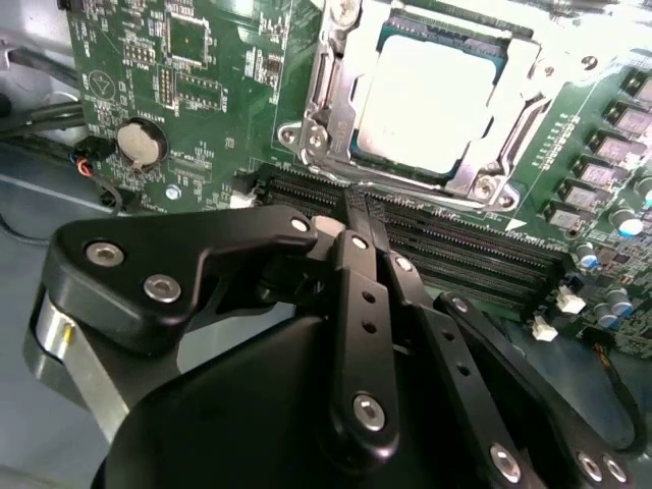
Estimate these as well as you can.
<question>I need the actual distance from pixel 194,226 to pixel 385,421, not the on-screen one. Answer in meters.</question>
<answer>0.057</answer>
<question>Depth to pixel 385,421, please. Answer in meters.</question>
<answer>0.063</answer>
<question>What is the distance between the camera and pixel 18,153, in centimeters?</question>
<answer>22.2</answer>
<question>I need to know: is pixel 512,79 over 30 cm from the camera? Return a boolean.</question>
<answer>False</answer>
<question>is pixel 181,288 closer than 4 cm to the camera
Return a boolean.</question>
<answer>False</answer>
